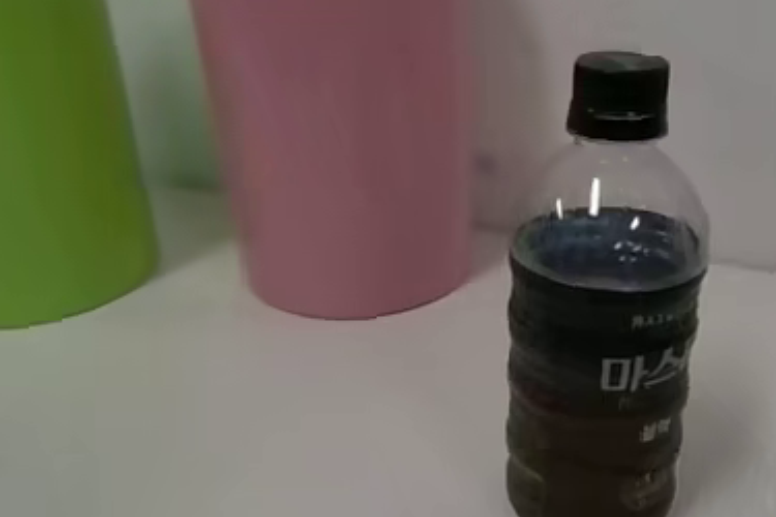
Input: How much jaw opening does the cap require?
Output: 27 mm, roughly.
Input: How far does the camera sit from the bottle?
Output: Roughly 253 mm.
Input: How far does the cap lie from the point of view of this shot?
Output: Around 240 mm.
